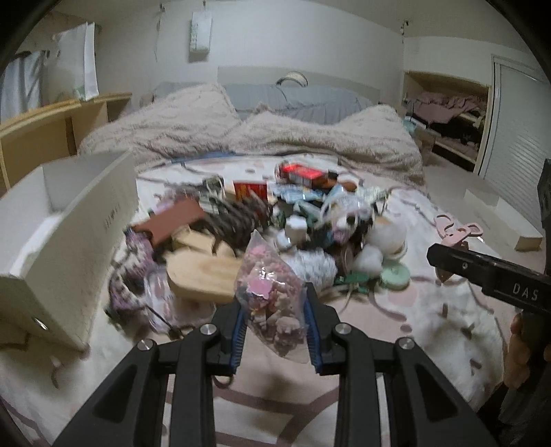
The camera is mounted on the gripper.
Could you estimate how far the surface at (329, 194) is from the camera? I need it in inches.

~14.0 in

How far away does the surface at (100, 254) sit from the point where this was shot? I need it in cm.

~19.8 cm

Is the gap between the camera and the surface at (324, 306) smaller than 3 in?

no

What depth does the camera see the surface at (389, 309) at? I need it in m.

~0.202 m

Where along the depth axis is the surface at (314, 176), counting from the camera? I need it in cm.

~38.5 cm

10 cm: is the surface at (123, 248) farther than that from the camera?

yes

